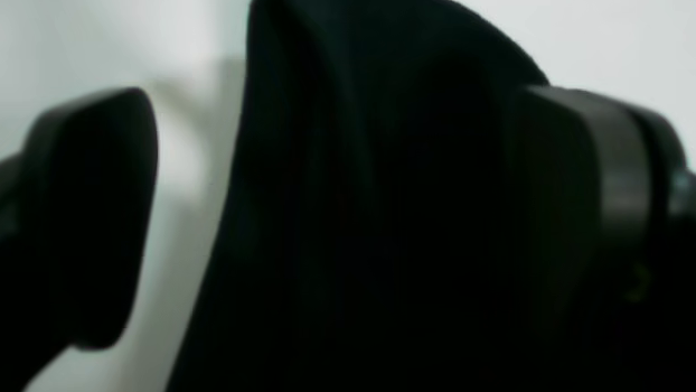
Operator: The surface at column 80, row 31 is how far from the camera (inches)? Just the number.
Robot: 7.2
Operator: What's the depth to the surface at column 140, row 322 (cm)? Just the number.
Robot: 17.4
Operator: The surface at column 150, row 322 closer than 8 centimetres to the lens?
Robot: no
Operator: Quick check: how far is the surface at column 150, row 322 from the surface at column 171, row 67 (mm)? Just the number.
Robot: 72
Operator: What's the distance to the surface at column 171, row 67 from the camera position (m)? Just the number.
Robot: 0.174
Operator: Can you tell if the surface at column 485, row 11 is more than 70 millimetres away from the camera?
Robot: yes
